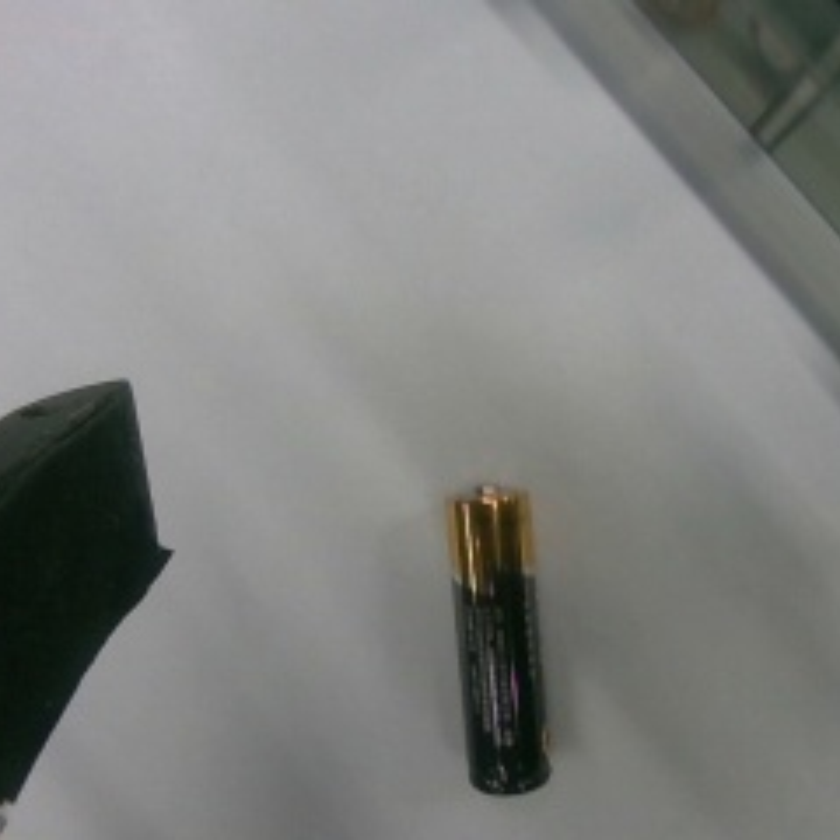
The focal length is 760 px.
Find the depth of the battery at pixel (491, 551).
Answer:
around 12.3 cm
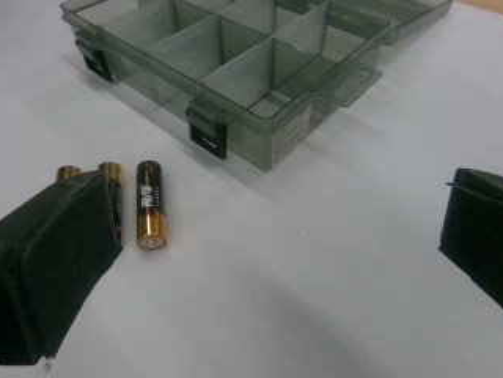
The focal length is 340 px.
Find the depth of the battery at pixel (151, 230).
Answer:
around 16.1 cm
